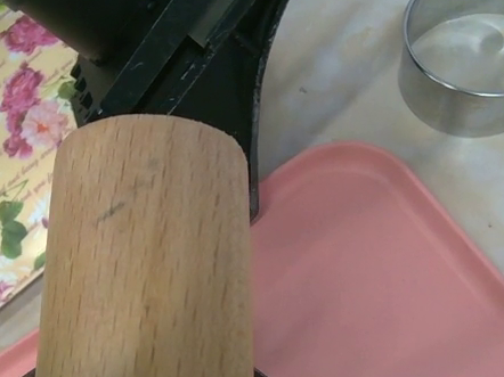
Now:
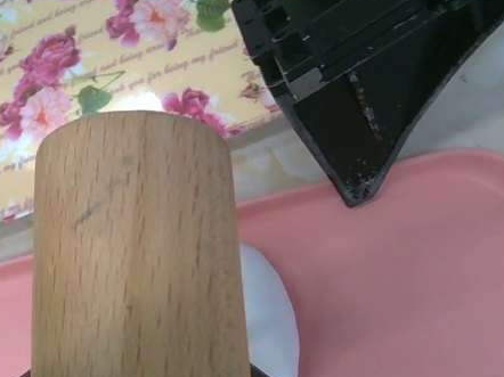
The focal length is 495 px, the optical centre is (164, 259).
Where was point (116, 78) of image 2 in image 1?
[22, 187]
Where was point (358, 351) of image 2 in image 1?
[293, 352]
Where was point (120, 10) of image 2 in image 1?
[11, 132]
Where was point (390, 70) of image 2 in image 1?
[206, 107]
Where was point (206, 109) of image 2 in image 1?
hidden
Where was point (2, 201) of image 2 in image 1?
out of view
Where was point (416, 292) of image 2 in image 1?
[324, 281]
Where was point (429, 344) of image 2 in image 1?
[351, 324]
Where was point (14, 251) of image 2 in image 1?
out of view
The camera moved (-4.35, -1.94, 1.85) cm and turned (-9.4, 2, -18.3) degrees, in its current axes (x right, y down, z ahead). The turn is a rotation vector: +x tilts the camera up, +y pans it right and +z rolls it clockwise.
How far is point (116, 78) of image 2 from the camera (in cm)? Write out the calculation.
Same point in image 1: (22, 187)
Lens distortion: small
With the camera's turn undone = (22, 187) rotated by (9.4, -2, 18.3) degrees = (41, 54)
Shift in x = 41 - 116 = -75 px
Pixels from centre = 41 - 164 = -123 px
Depth = (focal length * move right - pixels from centre * move ahead) / shift = (495 * (-4.35) - (-123) * 1.85) / (-75) = (-2153.25 - (-227.55)) / (-75) = -1925.7 / (-75) = 25.7 cm
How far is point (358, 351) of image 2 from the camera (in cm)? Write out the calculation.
Same point in image 1: (293, 352)
Lens distortion: small
With the camera's turn undone = (293, 352) rotated by (9.4, -2, 18.3) degrees = (250, 302)
Shift in x = 250 - 358 = -108 px
Pixels from centre = 250 - 164 = 86 px
Depth = (focal length * move right - pixels from centre * move ahead) / shift = (495 * (-4.35) - 86 * 1.85) / (-108) = (-2153.25 - 159.1) / (-108) = -2312.35 / (-108) = 21.4 cm
